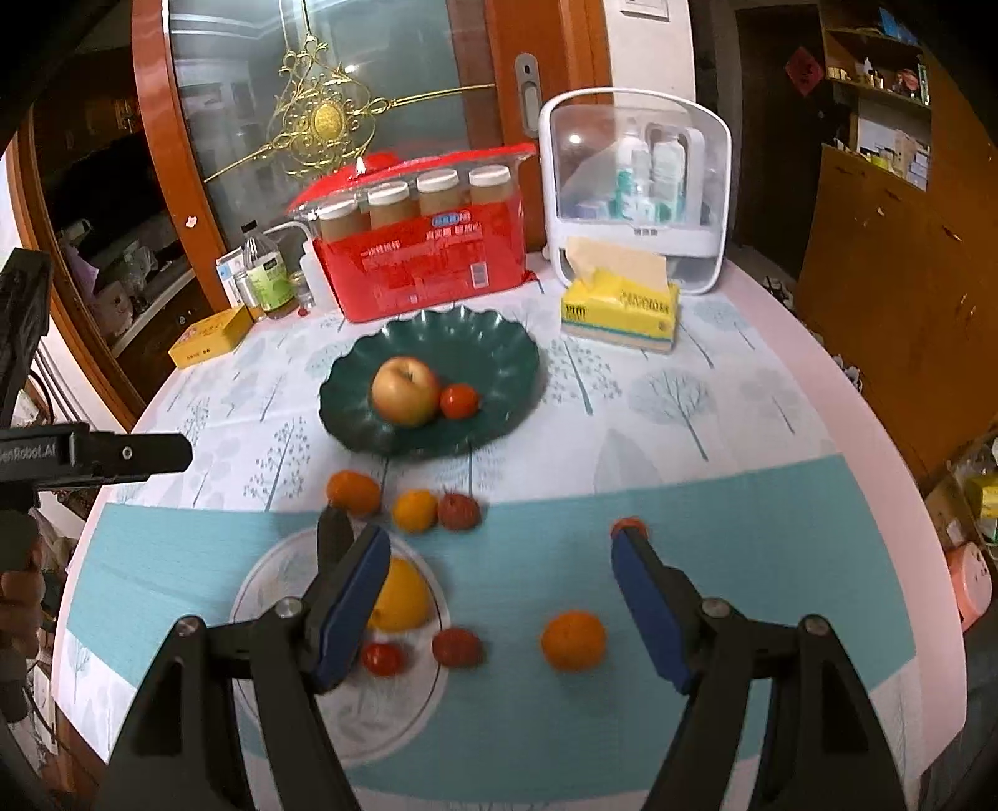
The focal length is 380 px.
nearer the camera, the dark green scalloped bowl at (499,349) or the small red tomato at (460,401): the small red tomato
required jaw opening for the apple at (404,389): 0.065m
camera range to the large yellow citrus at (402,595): 0.218m
